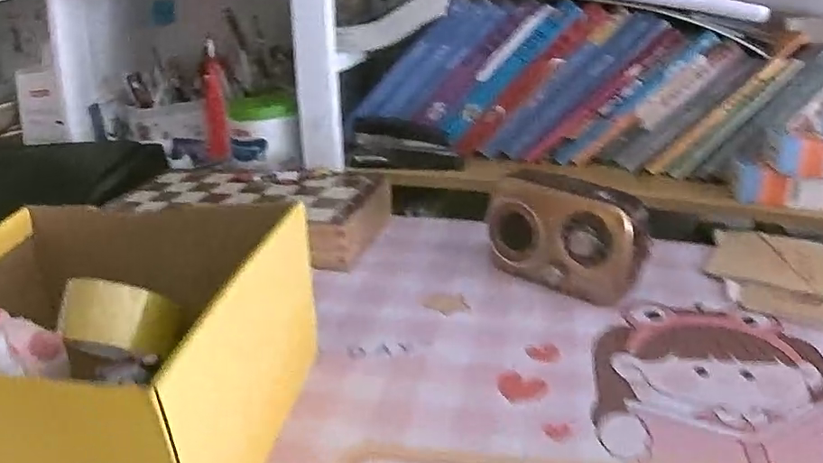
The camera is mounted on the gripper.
If the yellow box at column 39, row 458 were nudged away from the picture's centre line, which way would it travel, right or left?
Answer: left
Suppose two grippers wait at opposite side edges of the image. Which one, left or right, has the longer reach to the wooden retro speaker at column 565, row 233?
Answer: left
